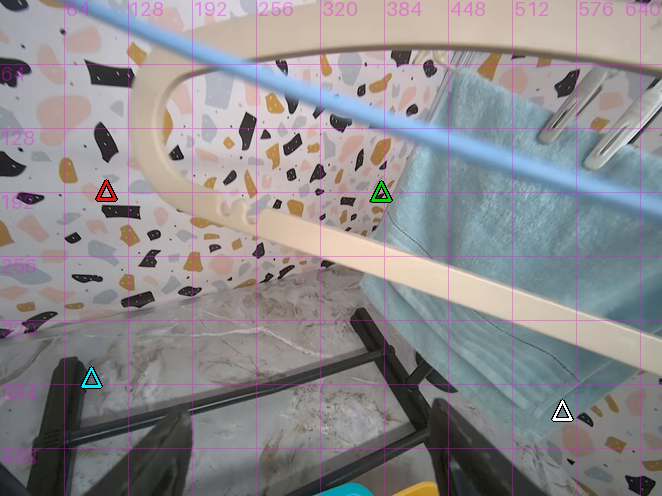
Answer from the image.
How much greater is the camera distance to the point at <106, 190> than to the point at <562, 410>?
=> By about 8.4 cm.
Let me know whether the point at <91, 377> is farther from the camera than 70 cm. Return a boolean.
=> false
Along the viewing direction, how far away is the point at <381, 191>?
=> I'd estimate 80.0 cm.
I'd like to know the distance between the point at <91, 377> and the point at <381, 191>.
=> Roughly 73.5 cm in a straight line.
